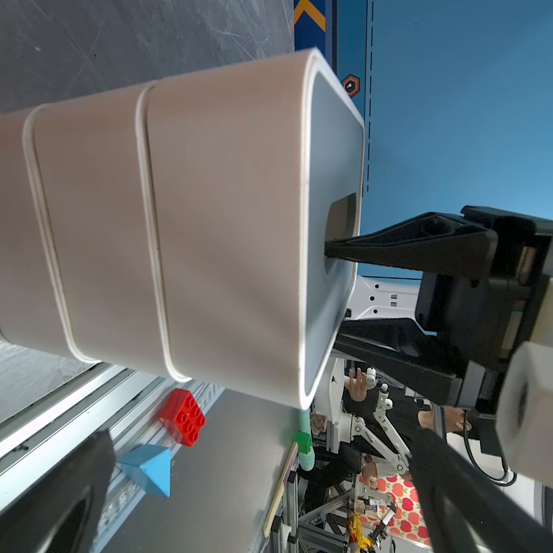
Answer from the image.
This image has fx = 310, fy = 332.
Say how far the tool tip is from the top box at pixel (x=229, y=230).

6.7 cm

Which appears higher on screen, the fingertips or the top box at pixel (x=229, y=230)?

the top box at pixel (x=229, y=230)

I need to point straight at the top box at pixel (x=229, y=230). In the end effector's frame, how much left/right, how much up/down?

1.3 cm left, then 5.1 cm up

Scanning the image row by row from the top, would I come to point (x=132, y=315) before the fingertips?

yes

